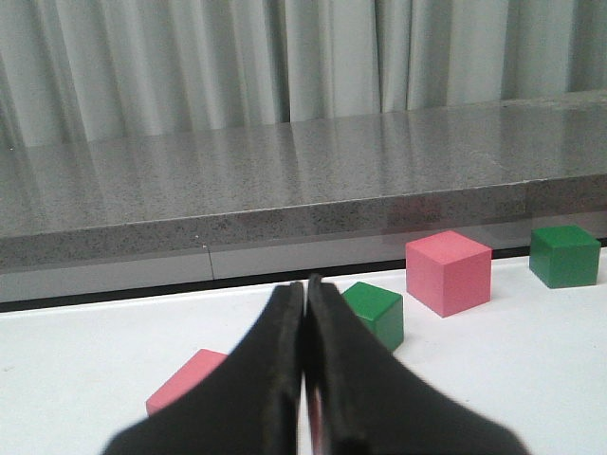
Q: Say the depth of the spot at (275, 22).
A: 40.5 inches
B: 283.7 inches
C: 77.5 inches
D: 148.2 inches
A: A: 40.5 inches
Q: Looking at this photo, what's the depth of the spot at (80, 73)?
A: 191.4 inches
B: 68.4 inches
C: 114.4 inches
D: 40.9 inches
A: D: 40.9 inches
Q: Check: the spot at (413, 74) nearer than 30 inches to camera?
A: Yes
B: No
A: B: No
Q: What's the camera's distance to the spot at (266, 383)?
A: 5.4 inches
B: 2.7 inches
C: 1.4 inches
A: B: 2.7 inches
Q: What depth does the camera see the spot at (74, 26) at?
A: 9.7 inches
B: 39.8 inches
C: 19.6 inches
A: B: 39.8 inches
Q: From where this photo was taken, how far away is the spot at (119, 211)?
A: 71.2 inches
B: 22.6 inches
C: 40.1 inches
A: B: 22.6 inches
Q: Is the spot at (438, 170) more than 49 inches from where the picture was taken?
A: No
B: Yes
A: A: No
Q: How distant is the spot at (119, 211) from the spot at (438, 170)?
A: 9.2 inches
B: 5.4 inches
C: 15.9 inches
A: C: 15.9 inches
